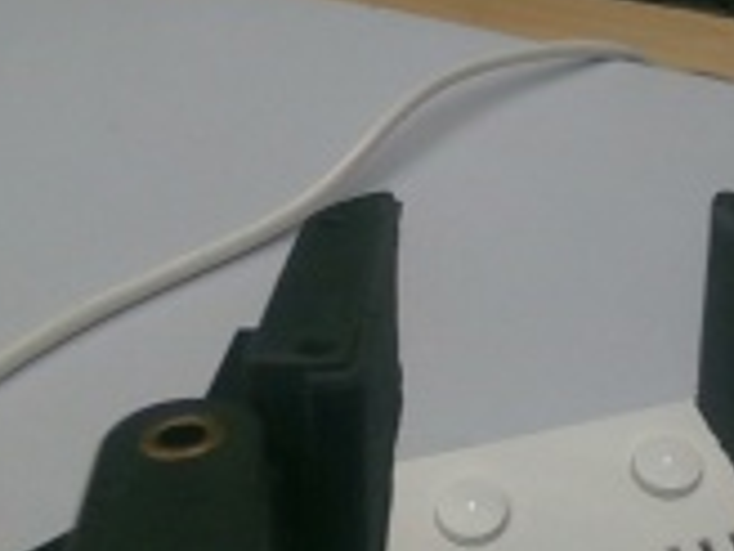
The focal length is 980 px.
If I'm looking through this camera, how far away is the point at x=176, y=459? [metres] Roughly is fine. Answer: 0.07 m
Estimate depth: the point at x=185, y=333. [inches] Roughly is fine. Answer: 12 in
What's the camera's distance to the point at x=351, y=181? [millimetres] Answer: 348 mm
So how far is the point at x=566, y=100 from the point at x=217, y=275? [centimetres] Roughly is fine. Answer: 16 cm
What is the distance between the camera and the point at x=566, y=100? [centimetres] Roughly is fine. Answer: 38 cm
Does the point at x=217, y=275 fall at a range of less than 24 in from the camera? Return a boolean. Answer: true
